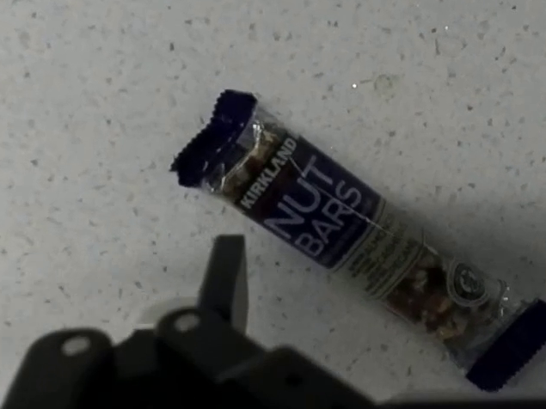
### Pixel <419, 341> vs pixel <335, 206>: is the first one farther from the camera?
yes

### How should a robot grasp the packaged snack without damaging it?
It should grip the snack gently across its narrow width near the middle, so as not to crush the contents.

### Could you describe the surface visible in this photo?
It is a pale, smooth surface scattered with small dark speckles.

### For this image, determine the depth of pixel <328, 215>. (Unit: centimeters) Roughly is fine.
23 cm

### What's the camera depth reading for the chocolate bar seen at <364, 237>? (Unit: centimeters) Roughly is fine.
23 cm

### What distance separates pixel <224, 314> from the camera? (Unit: centimeters) Roughly is fine.
12 cm

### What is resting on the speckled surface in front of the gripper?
A wrapped Kirkland nut bar is lying on the surface.

